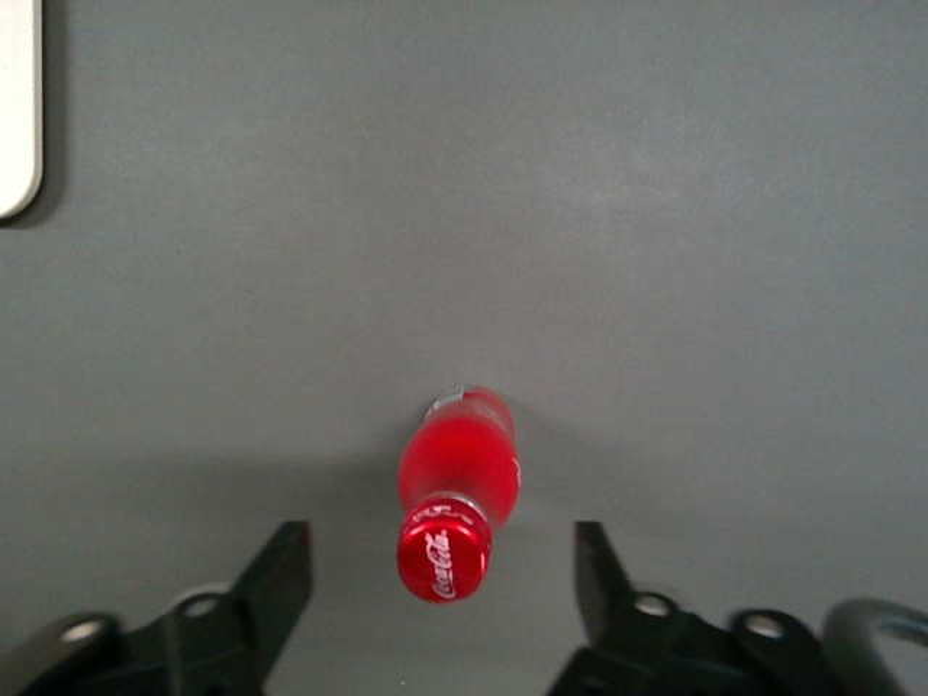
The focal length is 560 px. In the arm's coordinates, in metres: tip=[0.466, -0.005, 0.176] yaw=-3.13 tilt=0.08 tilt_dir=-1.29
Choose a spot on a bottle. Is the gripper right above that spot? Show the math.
Bottle: pixel (458, 463)
Where the gripper would land: (441, 516)
Gap right in the image ≈ 0.004 m
Gap up in the image ≈ 0.005 m
Image right, in the arm's axes = (cos(yaw), sin(yaw)) = (cos(-3.13), sin(-3.13)) = (-1.000, -0.012)
Image up, in the arm's axes = (-sin(yaw), cos(yaw)) = (0.012, -1.000)
Move = gap right * image right + gap up * image up = 0.004 * (-1.000, -0.012) + 0.005 * (0.012, -1.000) = (-0.004, -0.005) m
Target = tip + move = (0.466, -0.005) + (-0.004, -0.005) = (0.462, -0.010) m
Distance to move = sqrt((-0.004)^2 + (-0.005)^2) = 0.006 m
Lined up (within 0.02 m)? 0.006 < 0.02, so yes
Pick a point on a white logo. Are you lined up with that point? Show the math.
White logo: pixel (437, 544)
Where the gripper would land: (441, 516)
Gap right in the image ≈ -0.001 m
Gap up in the image ≈ -0.008 m
Image right, in the arm's axes = (cos(yaw), sin(yaw)) = (cos(-3.13), sin(-3.13)) = (-1.000, -0.012)
Image up, in the arm's axes = (-sin(yaw), cos(yaw)) = (0.012, -1.000)
Move = gap right * image right + gap up * image up = -0.001 * (-1.000, -0.012) + (-0.008) * (0.012, -1.000) = (0.001, 0.008) m
Target = tip + move = (0.466, -0.005) + (0.001, 0.008) = (0.467, 0.003) m
Distance to move = sqrt(0.001^2 + 0.008^2) = 0.008 m
Lined up (within 0.02 m)? 0.008 < 0.02, so yes
